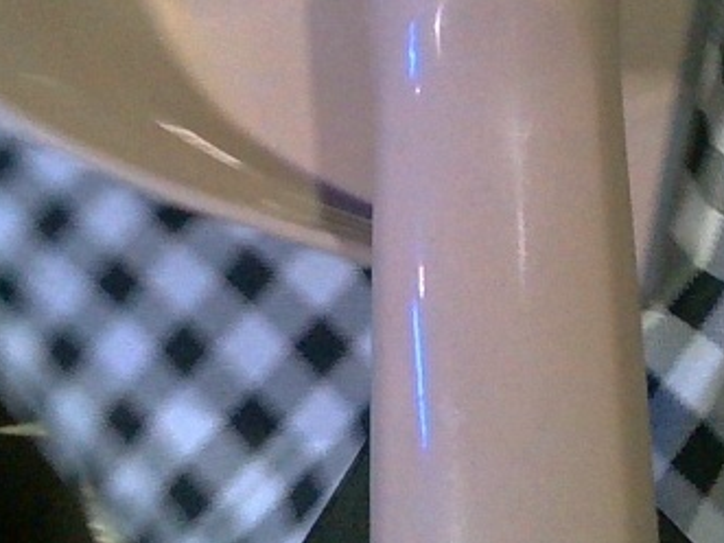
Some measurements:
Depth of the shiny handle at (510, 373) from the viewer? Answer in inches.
About 2.7 inches from the camera.

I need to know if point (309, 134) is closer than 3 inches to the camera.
No

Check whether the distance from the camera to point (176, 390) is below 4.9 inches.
No

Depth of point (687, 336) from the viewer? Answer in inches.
5.6 inches, roughly.

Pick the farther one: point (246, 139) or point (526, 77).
Point (246, 139), I'd say.

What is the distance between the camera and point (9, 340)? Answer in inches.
Approximately 7.3 inches.

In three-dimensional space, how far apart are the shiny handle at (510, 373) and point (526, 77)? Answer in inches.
Roughly 1.0 inches.

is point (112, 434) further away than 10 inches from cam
No

